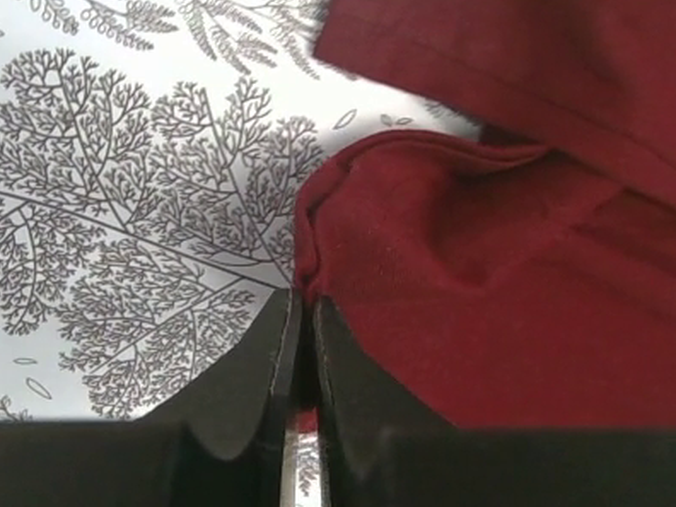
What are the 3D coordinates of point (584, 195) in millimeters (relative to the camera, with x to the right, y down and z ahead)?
(66, -16, 180)

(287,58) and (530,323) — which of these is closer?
(287,58)

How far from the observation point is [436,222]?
0.620ft

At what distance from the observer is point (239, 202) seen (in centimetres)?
18.5

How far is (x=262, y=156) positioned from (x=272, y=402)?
4.18 inches

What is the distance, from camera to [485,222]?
0.185 meters

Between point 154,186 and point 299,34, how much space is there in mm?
56

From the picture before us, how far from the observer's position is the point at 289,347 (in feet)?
0.358

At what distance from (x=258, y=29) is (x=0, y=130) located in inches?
2.75

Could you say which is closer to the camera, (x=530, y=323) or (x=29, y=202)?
(x=29, y=202)

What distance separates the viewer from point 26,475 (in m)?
0.031

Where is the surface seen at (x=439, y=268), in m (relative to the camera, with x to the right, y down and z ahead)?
(0.028, 0.004, 0.188)

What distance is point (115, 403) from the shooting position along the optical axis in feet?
0.651

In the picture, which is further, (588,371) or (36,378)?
(588,371)

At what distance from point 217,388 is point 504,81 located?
4.93 inches

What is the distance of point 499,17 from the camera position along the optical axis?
0.174 meters

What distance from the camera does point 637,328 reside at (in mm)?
226

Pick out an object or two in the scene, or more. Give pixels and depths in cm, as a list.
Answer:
- maroon cloth [460, 272]: 19.0 cm
